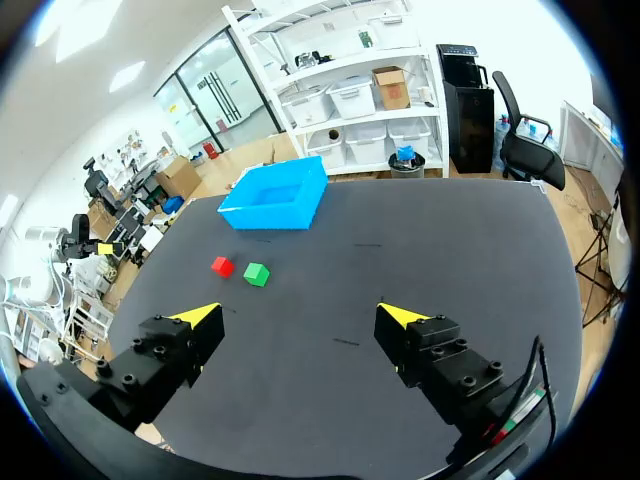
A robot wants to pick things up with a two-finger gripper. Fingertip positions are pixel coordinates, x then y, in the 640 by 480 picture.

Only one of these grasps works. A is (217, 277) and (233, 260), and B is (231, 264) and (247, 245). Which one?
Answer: A

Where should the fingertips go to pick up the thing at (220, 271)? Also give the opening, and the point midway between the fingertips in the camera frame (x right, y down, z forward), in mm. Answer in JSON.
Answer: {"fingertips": [[216, 279], [233, 258]], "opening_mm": 59, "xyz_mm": [-177, 74, 421]}

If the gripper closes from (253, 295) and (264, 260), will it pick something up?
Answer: Yes

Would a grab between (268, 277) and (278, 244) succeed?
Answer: No

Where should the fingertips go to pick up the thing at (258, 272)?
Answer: [[253, 291], [263, 263]]

